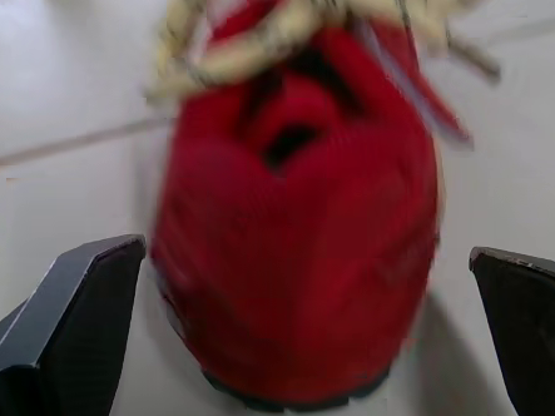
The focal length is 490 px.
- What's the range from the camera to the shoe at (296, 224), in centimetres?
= 8.7
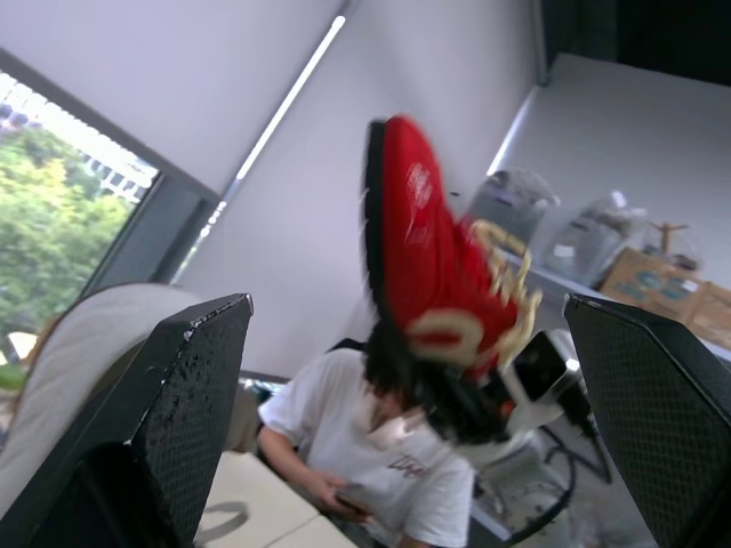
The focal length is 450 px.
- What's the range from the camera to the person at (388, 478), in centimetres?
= 105.5
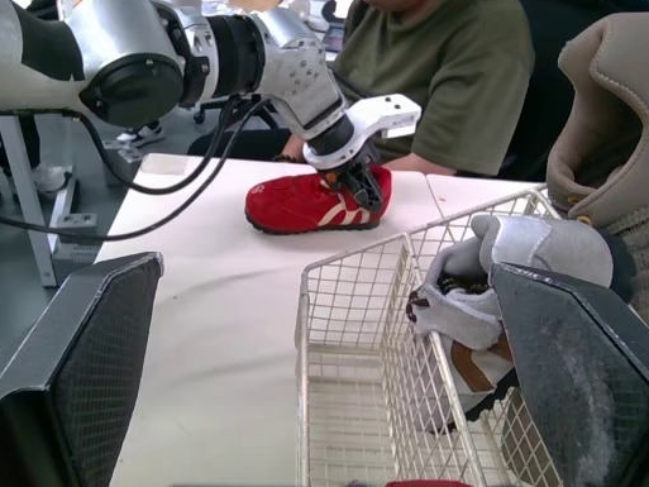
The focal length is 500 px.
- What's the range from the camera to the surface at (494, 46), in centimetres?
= 86.2
